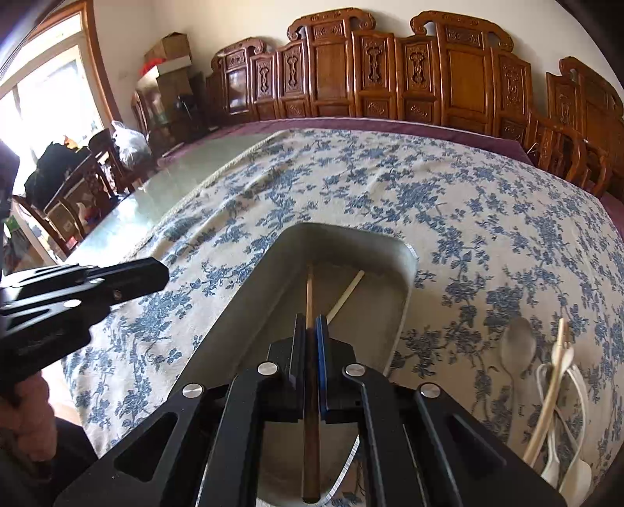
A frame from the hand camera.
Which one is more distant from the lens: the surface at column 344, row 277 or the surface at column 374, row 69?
The surface at column 374, row 69 is the more distant one.

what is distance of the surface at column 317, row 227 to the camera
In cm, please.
Estimated at 22 cm.

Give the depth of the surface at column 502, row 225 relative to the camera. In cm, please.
Estimated at 25 cm.

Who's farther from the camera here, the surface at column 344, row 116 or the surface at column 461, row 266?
I'd go with the surface at column 344, row 116.

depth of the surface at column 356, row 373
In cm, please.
Roughly 8 cm from the viewpoint.

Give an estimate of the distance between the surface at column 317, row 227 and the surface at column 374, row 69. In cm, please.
That's roughly 118 cm.

